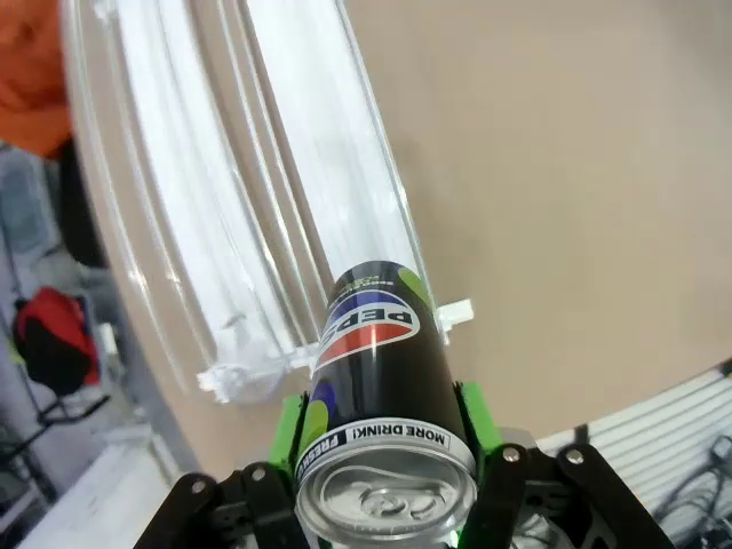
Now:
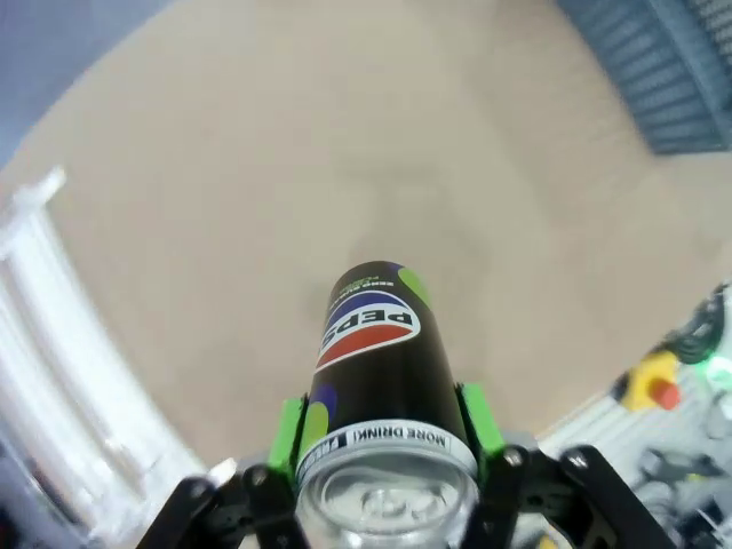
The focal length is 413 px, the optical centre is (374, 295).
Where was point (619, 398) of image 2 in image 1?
[726, 373]
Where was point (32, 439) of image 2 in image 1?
[128, 228]
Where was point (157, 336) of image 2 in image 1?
[439, 123]
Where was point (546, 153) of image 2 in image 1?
out of view
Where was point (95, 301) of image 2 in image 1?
[359, 54]
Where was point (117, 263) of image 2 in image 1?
[413, 24]
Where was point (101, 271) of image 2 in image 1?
[384, 25]
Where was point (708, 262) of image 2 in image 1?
out of view
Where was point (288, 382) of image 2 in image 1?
[573, 229]
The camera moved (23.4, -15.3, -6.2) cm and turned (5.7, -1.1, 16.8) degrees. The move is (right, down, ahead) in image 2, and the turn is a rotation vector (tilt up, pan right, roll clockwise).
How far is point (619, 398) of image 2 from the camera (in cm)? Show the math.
Match in image 1: (726, 373)
Lens distortion: too large to triangulate
Depth by eye ~ 53.6 cm
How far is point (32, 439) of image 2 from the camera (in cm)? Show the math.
Match in image 1: (128, 228)
Lens distortion: too large to triangulate
Depth by eye ~ 38.5 cm
